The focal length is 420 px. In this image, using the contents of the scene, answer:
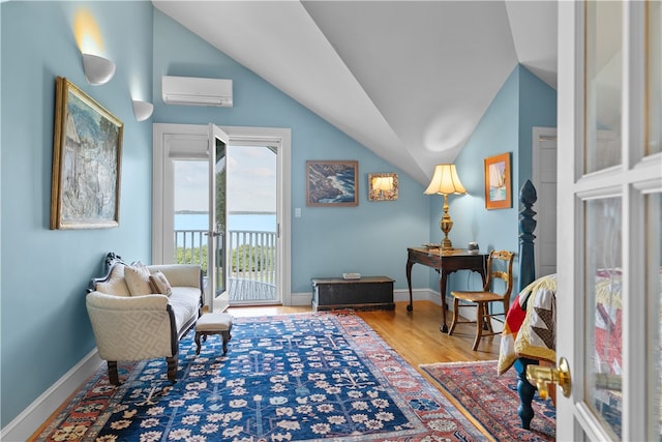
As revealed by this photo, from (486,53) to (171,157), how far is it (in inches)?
140

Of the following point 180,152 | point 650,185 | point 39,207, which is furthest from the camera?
point 180,152

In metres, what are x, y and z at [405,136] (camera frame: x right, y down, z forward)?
(0.79, -0.90, 4.45)

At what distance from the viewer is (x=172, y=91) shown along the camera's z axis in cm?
476

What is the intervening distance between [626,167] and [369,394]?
2.33 meters

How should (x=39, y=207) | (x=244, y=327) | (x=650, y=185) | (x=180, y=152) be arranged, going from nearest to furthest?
(x=650, y=185), (x=39, y=207), (x=244, y=327), (x=180, y=152)

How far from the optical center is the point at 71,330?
2697mm

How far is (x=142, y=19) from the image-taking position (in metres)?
4.39

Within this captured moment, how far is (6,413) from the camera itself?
194cm

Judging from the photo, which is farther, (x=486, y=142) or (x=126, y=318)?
(x=486, y=142)

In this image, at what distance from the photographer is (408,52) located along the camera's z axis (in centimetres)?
357

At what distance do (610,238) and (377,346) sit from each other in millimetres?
3136

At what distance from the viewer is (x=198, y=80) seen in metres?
4.78

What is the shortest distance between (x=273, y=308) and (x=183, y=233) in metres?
1.71

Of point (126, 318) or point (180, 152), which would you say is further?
point (180, 152)

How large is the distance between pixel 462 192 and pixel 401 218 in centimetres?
117

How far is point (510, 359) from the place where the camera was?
2.16 m

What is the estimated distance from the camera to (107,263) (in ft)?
10.7

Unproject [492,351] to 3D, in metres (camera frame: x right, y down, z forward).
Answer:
(1.30, 1.05, 3.38)

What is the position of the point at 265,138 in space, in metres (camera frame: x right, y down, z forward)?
(-0.80, -1.01, 5.14)

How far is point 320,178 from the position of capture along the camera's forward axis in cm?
523

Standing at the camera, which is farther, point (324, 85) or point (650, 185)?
point (324, 85)

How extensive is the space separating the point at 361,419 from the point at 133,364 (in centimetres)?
184
